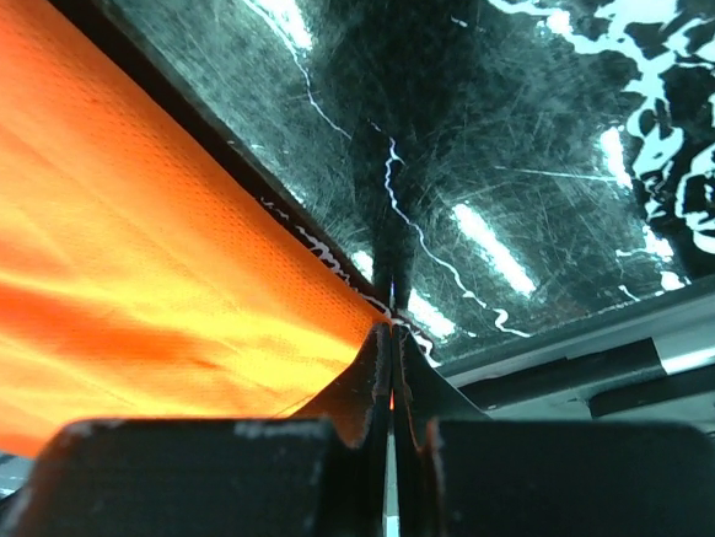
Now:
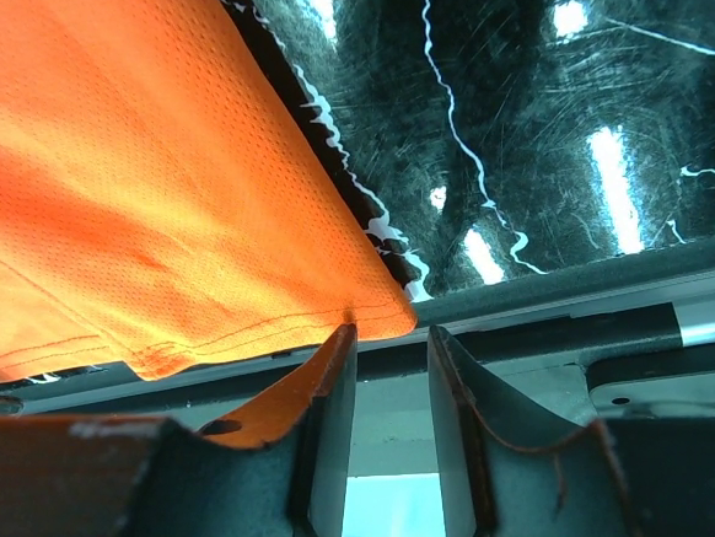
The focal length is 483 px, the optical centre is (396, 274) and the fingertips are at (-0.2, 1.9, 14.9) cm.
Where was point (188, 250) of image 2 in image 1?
[236, 349]
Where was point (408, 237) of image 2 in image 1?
[409, 324]
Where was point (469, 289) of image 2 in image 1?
[470, 354]
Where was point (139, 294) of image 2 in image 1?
[202, 392]
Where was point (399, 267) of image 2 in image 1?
[408, 345]
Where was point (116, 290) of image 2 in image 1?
[183, 392]
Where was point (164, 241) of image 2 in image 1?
[216, 346]
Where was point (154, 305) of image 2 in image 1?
[215, 398]
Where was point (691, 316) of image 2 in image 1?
[668, 348]
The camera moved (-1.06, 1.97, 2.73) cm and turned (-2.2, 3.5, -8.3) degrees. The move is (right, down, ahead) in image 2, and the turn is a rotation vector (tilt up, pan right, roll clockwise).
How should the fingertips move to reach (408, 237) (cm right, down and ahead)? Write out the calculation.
Same point in image 1: (409, 324)
Lens distortion: small
With the camera's turn undone = (409, 324) rotated by (2.2, -3.5, 8.3) degrees = (374, 305)
Shift in y = 305 - 237 = 68 px
Pixels from centre = 305 - 274 = 31 px
Depth = (focal length * move down - pixels from centre * move ahead) / shift = (483 * 1.97 - 31 * 2.73) / 68 = (951.51 - 84.63) / 68 = 866.88 / 68 = 12.7 cm
Right of the camera = (x - centre x) * depth / focal length = (408 - 396) * 12.7 / 483 = 0.3 cm
Down from the camera = (y - centre y) * depth / focal length = (237 - 274) * 12.7 / 483 = -1.0 cm
From the fingertips = (right, down, depth) - fingertips = (0.3, -1.0, 12.7) - (-0.2, 1.9, 14.9) = (0.5, -2.9, -2.2) cm
If I closed now, would that point be between the fingertips? no
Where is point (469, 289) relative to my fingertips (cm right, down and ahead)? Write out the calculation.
Same point in image 1: (470, 354)
Lens distortion: small
With the camera's turn undone = (470, 354) rotated by (2.2, -3.5, 8.3) degrees = (429, 342)
Shift in y = 342 - 289 = 53 px
Pixels from centre = 342 - 274 = 68 px
Depth = (focal length * move down - pixels from centre * move ahead) / shift = (483 * 1.97 - 68 * 2.73) / 53 = (951.51 - 185.64) / 53 = 765.87 / 53 = 14.5 cm
Right of the camera = (x - centre x) * depth / focal length = (469 - 396) * 14.5 / 483 = 2.2 cm
Down from the camera = (y - centre y) * depth / focal length = (289 - 274) * 14.5 / 483 = 0.5 cm
From the fingertips = (right, down, depth) - fingertips = (2.2, 0.5, 14.5) - (-0.2, 1.9, 14.9) = (2.4, -1.4, -0.4) cm
If I closed now, would that point be between the fingertips? maybe
